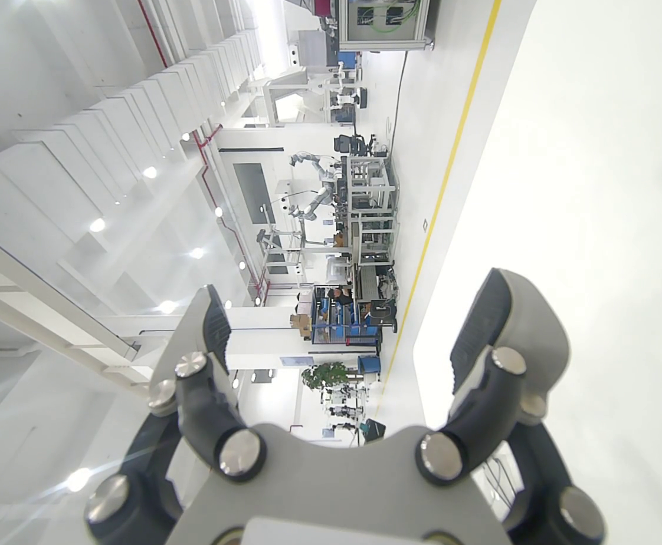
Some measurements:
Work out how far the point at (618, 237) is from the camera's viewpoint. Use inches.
9.1 inches.

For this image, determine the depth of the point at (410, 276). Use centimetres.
352.5 centimetres.

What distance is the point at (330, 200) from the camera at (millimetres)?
4598 millimetres.

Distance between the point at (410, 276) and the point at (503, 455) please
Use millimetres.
3220 millimetres.

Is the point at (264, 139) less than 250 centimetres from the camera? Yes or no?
No.

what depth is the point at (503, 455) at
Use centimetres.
41.9 centimetres.

